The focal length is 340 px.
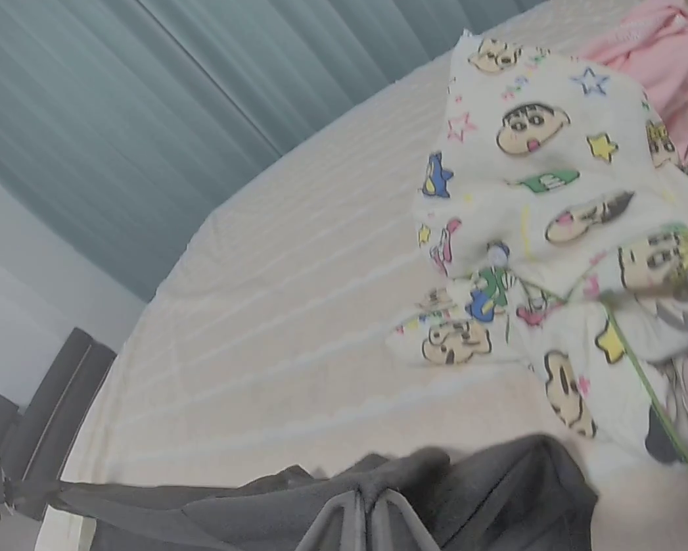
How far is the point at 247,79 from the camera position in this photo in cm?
135.3

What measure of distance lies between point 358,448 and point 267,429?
4.46 inches

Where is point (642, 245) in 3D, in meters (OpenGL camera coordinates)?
(0.118, 0.015, -0.108)

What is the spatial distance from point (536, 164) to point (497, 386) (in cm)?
14.9

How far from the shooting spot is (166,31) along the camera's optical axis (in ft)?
4.00

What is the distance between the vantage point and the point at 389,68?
1.27 metres

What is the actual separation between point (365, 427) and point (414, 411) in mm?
41

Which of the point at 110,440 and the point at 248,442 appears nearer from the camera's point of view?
the point at 248,442

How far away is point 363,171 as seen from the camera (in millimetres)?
601

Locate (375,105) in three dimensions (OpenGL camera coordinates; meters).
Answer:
(0.088, 0.497, -0.952)

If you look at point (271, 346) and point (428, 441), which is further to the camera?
point (271, 346)

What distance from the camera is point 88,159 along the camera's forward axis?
1625 mm

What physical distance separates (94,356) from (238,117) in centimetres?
172.7

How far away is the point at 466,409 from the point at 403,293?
13.6 cm

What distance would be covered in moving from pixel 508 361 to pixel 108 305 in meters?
2.65

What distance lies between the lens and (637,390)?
0.11 meters

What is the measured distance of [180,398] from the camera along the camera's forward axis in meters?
0.46

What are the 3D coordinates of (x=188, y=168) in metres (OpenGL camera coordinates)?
(-0.790, 0.557, -1.649)

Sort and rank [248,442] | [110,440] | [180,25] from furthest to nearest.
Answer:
1. [180,25]
2. [110,440]
3. [248,442]

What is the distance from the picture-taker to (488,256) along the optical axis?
0.22 meters

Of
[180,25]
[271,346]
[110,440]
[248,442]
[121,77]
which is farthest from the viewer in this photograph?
[121,77]

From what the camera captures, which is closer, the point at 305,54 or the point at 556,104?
the point at 556,104

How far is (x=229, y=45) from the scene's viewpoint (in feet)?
4.14
